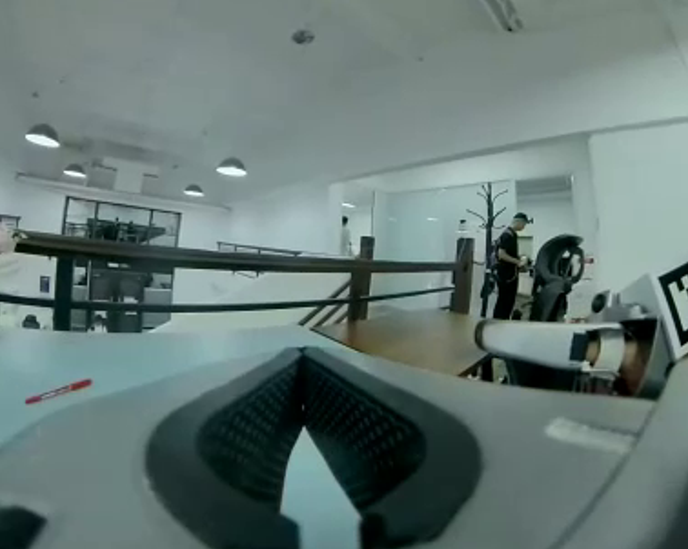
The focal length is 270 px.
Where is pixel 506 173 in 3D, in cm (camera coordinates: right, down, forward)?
(279.4, -156.8, 419.7)

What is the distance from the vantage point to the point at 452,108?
2786 millimetres

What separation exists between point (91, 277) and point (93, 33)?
5983 millimetres

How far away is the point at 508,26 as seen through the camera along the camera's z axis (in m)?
2.060

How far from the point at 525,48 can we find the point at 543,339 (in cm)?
353.7

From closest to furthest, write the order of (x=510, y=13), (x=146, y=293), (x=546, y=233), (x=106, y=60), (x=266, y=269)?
(x=266, y=269) → (x=510, y=13) → (x=106, y=60) → (x=546, y=233) → (x=146, y=293)

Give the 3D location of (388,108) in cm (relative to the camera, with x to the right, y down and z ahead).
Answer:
(67.8, -222.9, 333.1)

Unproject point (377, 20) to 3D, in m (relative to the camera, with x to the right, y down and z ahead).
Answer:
(0.509, -2.835, 2.340)

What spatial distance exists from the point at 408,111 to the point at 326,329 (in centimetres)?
314.6

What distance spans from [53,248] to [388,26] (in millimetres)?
3686

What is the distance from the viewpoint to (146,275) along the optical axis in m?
6.474

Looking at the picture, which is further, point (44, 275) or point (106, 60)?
point (44, 275)

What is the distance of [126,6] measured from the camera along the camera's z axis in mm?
1558

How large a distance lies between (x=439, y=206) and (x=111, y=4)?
236.44 inches

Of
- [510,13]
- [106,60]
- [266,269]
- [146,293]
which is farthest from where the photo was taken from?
[146,293]

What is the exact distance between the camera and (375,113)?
11.421 ft

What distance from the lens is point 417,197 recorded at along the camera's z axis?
540.4 centimetres

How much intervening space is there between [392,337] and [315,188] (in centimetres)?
411.5

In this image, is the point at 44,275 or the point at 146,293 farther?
the point at 146,293

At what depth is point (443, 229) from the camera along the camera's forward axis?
16.829 feet

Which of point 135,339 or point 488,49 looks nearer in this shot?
point 135,339

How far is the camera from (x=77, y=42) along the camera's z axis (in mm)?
1745

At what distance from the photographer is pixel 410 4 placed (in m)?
2.101
